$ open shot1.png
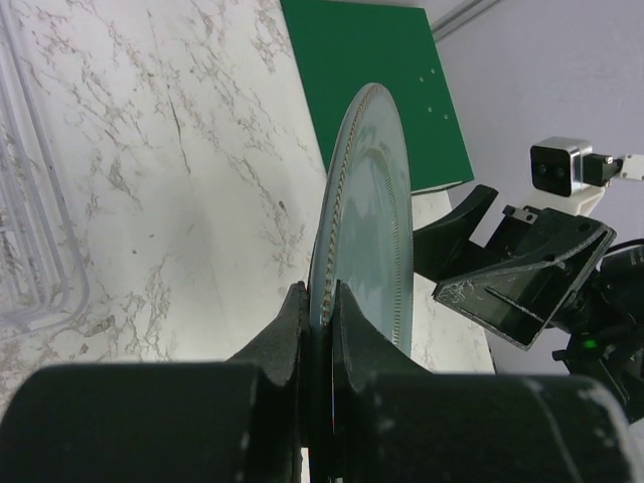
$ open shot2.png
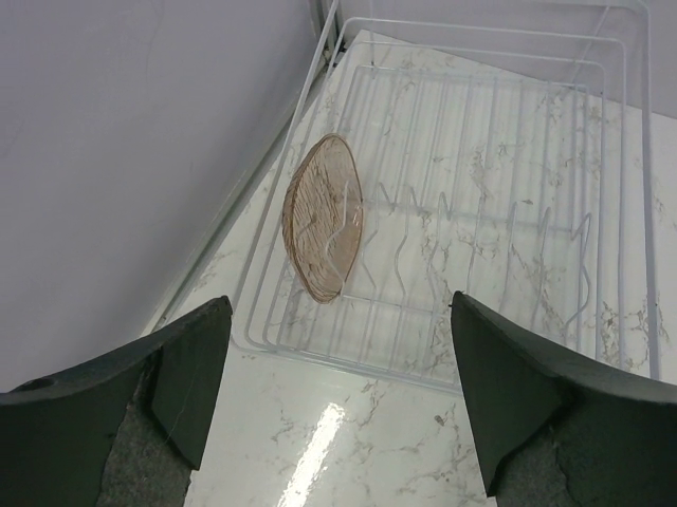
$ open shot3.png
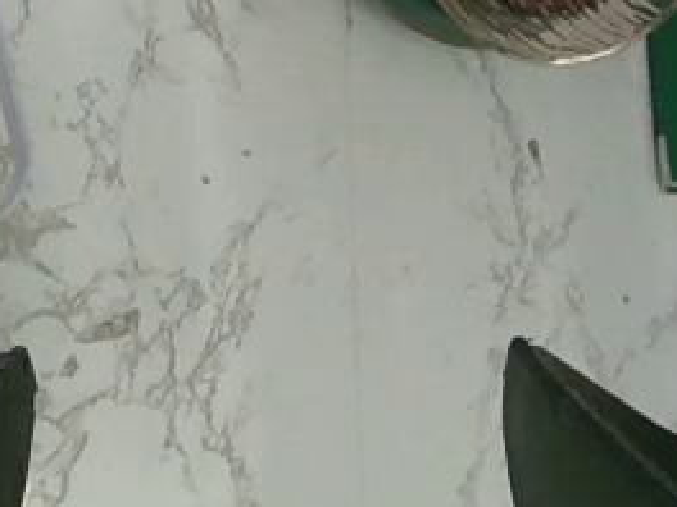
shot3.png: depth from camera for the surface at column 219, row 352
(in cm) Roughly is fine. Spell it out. Forty centimetres.
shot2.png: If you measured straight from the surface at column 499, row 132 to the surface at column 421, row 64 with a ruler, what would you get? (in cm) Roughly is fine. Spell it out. Fourteen centimetres.
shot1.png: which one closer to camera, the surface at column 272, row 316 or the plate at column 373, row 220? The plate at column 373, row 220.
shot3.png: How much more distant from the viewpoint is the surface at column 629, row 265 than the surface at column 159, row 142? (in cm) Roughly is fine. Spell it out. Fifteen centimetres.
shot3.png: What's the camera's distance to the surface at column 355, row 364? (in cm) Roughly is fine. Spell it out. Forty-three centimetres.
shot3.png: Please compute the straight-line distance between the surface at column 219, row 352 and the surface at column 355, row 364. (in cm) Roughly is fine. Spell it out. Seven centimetres.
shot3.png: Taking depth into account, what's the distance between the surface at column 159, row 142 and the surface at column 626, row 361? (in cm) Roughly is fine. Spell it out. Twenty-eight centimetres.
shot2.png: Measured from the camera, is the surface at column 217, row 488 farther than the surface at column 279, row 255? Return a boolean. False
